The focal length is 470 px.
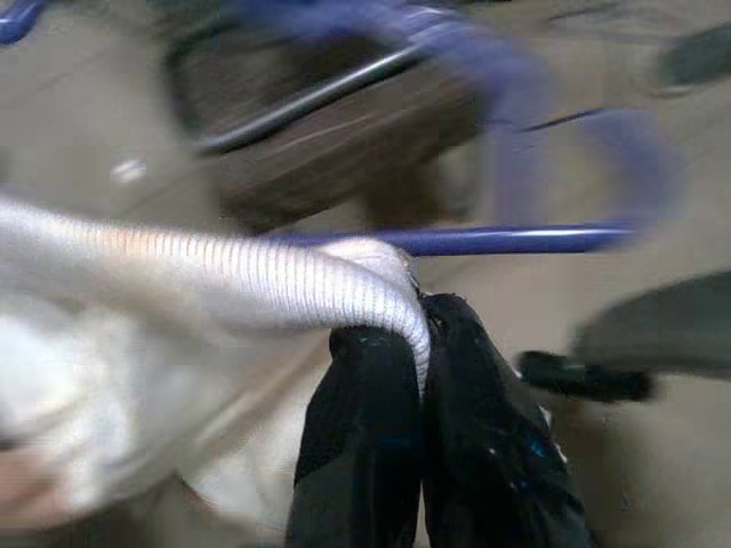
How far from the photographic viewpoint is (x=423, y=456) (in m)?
0.065

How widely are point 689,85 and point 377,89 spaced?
0.773m

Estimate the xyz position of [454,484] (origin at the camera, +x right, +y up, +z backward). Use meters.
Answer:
(0.012, -0.027, -0.061)

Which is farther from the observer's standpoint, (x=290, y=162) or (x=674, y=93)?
(x=674, y=93)

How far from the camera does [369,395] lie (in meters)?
0.065

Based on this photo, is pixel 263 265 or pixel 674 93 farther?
pixel 674 93

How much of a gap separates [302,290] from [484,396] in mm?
34

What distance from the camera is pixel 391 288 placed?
79mm

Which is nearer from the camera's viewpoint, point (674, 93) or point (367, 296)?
point (367, 296)

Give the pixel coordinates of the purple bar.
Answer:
(514, 240)

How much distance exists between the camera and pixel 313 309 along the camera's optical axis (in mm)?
78

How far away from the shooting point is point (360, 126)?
0.593m

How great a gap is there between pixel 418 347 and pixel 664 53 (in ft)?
4.020

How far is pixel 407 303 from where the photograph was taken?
0.077m

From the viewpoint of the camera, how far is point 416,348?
0.242ft

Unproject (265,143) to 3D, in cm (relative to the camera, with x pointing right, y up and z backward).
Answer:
(-12.7, 17.2, -57.8)

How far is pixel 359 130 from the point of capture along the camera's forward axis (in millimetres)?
593
